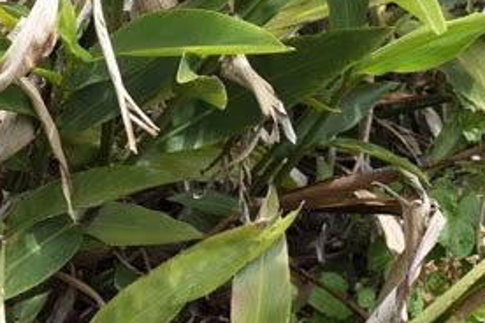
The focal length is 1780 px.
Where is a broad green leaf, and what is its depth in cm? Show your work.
Location: (282, 78)
Endpoints: (159, 150), (383, 28)
Span in the image = √((383 − 159)² + (150 − 28)²) = 255 px
Physical span ≈ 24.6 cm
Distance from the camera = focal length × physical span / span in the image = 1780 × 24.6 / 255 = 171.7 cm
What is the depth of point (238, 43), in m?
1.530
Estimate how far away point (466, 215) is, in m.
1.932
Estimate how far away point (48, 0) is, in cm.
141.0
